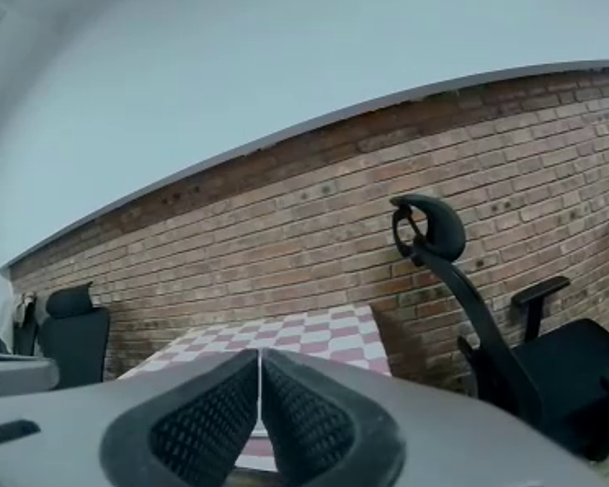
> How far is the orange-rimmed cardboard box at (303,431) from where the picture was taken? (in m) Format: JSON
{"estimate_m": null}
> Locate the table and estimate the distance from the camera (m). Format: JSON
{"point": [299, 334], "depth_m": 0.784}
